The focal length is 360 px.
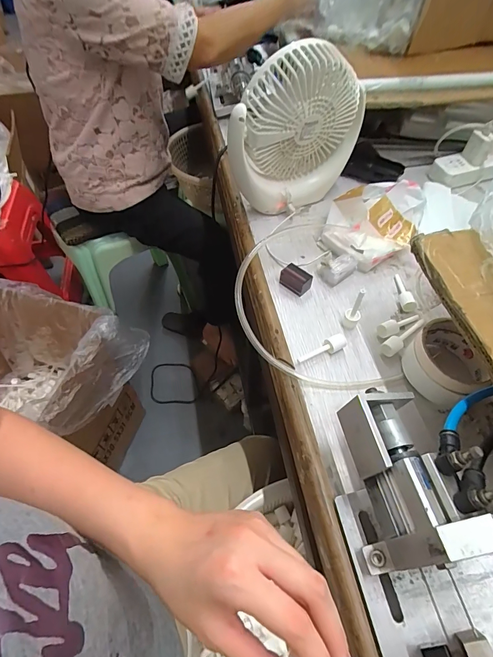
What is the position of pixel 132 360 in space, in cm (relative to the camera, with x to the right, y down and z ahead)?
(-26.5, 7.5, 84.3)

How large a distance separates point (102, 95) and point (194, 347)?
2.564 ft

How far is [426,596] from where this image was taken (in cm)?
27.8

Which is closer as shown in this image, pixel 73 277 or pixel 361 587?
pixel 361 587

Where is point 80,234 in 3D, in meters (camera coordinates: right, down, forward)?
(-0.444, -0.250, 0.962)

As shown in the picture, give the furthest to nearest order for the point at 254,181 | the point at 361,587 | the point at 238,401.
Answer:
the point at 238,401 > the point at 254,181 > the point at 361,587

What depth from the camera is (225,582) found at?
0.649 ft

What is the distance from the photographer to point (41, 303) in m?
0.812

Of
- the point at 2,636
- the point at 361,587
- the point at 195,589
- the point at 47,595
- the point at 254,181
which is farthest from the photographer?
the point at 254,181

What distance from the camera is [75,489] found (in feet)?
0.873

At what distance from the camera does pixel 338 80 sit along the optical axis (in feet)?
1.476

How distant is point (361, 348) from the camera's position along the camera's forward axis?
0.441 meters

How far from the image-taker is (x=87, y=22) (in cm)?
60.1

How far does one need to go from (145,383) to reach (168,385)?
78mm

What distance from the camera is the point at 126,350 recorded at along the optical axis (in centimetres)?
82.3

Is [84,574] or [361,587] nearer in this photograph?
[84,574]

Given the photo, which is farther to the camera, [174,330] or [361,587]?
[174,330]

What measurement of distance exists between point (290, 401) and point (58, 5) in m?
0.741

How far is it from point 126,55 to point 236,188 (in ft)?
1.017

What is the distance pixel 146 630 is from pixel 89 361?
52.5 centimetres

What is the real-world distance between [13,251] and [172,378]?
59.6 cm

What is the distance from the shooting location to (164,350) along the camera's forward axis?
1282 mm

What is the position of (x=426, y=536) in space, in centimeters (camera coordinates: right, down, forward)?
(12.3, 14.3, 24.7)
